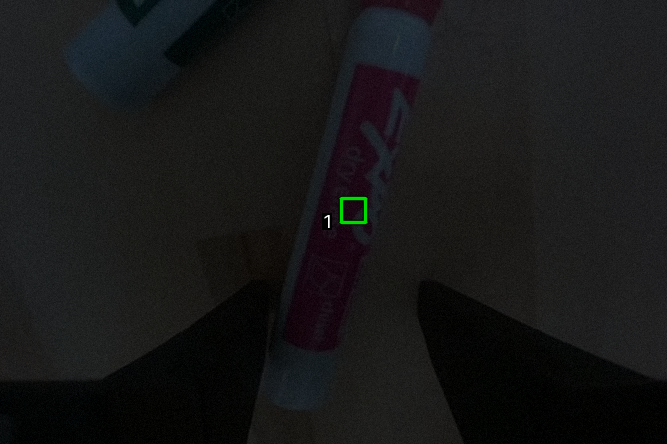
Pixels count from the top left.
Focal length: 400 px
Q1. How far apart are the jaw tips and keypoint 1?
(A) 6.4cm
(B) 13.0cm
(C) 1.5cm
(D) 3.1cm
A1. (D) 3.1cm

